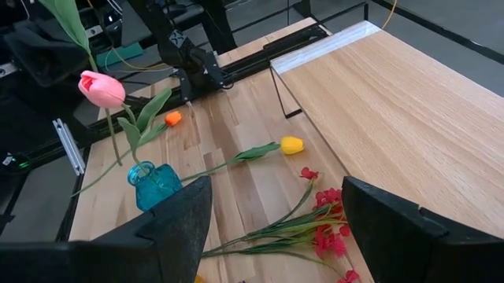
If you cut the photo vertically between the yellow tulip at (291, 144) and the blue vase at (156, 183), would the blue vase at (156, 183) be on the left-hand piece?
yes
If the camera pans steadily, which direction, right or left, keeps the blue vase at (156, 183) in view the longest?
left
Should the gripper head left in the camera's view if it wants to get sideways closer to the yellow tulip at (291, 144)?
no
